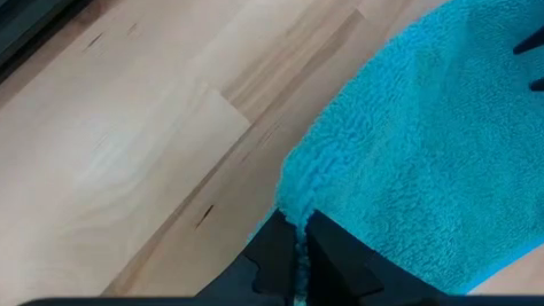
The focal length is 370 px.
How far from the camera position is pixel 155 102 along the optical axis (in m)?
0.18

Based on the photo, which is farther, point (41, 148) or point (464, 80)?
point (464, 80)

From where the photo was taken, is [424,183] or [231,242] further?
[424,183]

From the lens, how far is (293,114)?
19.9cm

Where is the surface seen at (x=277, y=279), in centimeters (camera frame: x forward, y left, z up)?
(6.3, -0.1, -2.2)

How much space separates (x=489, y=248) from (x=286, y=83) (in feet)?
0.52

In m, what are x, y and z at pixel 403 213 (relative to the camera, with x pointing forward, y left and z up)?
(0.214, -0.075, -0.035)

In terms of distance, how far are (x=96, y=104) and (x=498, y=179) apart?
0.762ft

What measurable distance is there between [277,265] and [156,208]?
122 millimetres

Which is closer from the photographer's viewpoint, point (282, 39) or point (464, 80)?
point (282, 39)

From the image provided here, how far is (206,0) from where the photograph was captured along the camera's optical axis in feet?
0.62

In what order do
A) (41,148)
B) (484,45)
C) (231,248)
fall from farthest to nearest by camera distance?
(484,45), (231,248), (41,148)

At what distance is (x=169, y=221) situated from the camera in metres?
0.18

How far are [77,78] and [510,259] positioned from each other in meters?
0.26

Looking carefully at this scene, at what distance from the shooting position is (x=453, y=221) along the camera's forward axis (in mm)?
221

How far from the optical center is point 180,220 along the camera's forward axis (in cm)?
18.0

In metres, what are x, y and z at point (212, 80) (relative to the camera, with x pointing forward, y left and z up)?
(0.187, 0.030, 0.036)

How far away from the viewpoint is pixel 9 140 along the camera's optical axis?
159 millimetres

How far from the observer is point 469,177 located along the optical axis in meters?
0.23

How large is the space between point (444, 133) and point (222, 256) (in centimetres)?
14.9

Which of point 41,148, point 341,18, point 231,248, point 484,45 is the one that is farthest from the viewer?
point 484,45

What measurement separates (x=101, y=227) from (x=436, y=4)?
0.745 ft

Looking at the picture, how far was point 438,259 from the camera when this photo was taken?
0.22 metres
